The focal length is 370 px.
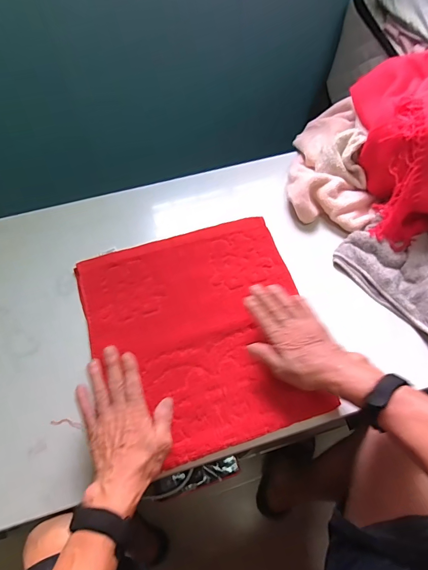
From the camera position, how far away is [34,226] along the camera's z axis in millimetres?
625

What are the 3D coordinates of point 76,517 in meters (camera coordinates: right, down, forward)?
(-0.141, 0.240, 0.346)

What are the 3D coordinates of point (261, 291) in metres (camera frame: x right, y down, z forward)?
(0.068, 0.016, 0.540)

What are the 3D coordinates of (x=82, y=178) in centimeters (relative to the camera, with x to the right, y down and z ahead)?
(-48.2, -37.1, 142.1)

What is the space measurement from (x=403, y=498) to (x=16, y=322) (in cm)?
59.3

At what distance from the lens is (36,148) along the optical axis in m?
1.298

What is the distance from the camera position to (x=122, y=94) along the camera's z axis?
4.375ft

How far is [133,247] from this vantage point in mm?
629

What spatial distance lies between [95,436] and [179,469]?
337 millimetres

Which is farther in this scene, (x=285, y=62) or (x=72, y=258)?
(x=285, y=62)

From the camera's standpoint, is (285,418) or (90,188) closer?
(285,418)

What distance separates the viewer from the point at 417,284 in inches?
23.23

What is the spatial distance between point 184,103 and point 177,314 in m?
1.000

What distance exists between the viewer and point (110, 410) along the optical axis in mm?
430

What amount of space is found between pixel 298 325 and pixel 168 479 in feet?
1.401

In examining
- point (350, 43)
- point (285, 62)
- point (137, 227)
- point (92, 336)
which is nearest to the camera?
point (92, 336)

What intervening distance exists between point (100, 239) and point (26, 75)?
87.7cm

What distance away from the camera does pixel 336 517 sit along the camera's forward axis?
493mm

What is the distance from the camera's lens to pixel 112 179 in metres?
1.451

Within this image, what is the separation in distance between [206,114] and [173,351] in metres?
1.032

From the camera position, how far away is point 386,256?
24.29 inches

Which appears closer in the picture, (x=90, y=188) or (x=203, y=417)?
(x=203, y=417)

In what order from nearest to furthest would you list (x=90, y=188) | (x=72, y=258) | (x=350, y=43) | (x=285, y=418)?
(x=285, y=418) → (x=72, y=258) → (x=350, y=43) → (x=90, y=188)
